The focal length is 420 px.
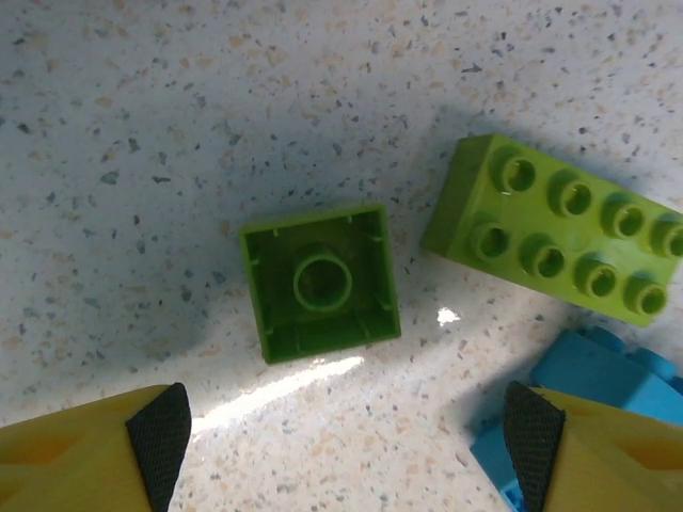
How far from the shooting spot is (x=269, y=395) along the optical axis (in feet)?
0.391

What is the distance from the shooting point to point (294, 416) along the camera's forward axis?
0.400ft

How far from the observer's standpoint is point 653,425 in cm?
7.0

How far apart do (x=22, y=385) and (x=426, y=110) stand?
0.129m

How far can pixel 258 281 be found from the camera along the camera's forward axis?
10.1 cm

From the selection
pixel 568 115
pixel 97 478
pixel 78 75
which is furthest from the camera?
pixel 568 115

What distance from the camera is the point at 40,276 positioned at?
4.08 inches

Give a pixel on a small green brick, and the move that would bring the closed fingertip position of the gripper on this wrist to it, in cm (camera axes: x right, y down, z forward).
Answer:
(320, 283), offset (-0.6, -2.7, 1.0)

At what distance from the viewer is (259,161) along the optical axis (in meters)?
0.106

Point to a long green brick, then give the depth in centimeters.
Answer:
[560,245], 10.0 centimeters

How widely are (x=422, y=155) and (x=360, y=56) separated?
0.030 meters

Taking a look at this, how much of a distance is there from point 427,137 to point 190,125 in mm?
61

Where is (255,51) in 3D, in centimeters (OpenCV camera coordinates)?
(-2.1, -5.0, 10.1)

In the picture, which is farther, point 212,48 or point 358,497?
point 358,497

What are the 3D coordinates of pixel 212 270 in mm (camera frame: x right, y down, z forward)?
(-34, 4, 110)

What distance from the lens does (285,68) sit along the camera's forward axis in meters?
0.103

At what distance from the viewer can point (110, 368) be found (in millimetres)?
111

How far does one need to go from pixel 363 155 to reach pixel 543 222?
48 mm
